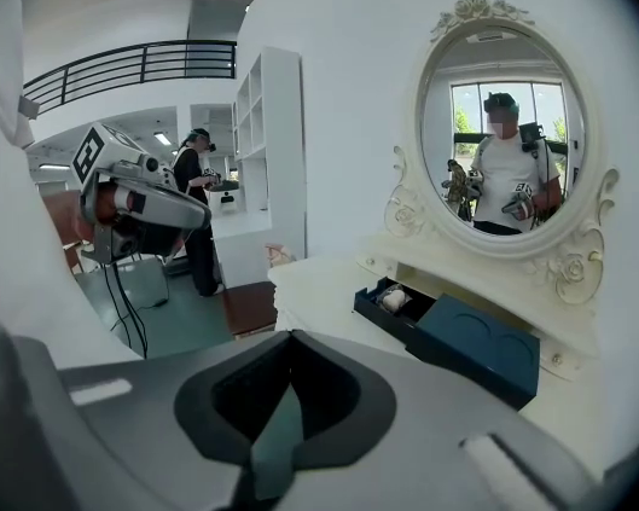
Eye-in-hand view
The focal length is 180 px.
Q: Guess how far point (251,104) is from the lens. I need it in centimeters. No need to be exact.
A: 98
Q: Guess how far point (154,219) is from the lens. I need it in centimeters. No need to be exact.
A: 13
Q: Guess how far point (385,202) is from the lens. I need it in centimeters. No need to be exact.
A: 67
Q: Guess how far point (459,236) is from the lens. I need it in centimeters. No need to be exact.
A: 47
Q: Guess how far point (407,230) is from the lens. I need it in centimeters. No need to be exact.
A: 61
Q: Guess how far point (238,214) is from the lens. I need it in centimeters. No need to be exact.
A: 155
